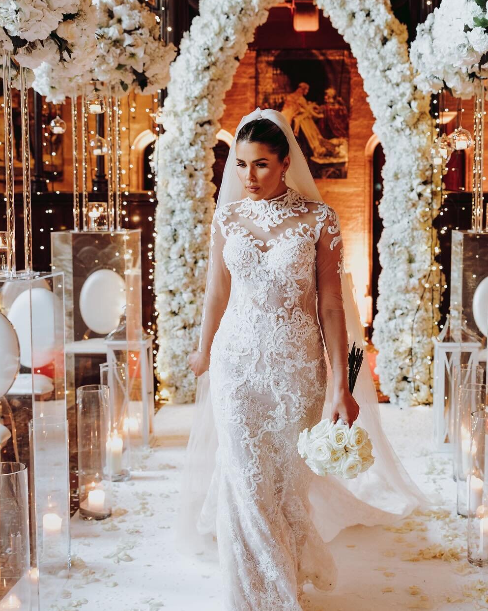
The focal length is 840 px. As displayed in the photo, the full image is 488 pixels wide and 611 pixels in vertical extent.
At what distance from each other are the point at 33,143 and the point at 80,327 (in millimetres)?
4150

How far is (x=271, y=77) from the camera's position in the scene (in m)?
11.7

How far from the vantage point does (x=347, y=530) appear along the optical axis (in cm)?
483

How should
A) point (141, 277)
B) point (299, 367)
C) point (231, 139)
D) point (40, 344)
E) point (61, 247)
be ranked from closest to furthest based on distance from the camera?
point (299, 367), point (40, 344), point (61, 247), point (141, 277), point (231, 139)

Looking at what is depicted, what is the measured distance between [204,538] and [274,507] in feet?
4.04

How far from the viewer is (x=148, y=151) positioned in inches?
527

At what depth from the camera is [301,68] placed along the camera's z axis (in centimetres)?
1164

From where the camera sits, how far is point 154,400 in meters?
7.68

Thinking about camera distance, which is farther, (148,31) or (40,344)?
(148,31)

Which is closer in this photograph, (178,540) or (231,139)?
(178,540)

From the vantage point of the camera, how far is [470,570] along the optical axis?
4.24 meters

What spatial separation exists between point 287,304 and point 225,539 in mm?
945

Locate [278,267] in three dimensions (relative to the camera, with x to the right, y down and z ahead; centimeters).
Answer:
(14, -15, 334)

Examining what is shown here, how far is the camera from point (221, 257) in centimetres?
356

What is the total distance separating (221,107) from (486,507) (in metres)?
4.71

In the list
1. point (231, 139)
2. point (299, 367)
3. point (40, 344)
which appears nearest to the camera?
point (299, 367)

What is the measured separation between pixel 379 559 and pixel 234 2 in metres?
5.07

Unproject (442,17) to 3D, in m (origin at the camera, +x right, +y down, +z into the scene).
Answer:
(1.01, -1.46, 4.17)

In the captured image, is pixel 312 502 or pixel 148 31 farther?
pixel 148 31

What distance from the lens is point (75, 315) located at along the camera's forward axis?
19.2 feet

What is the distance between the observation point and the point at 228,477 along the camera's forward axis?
11.0 ft

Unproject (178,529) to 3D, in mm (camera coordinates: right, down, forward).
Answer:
(-352, 1198, 4582)

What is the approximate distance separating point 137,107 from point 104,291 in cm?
739
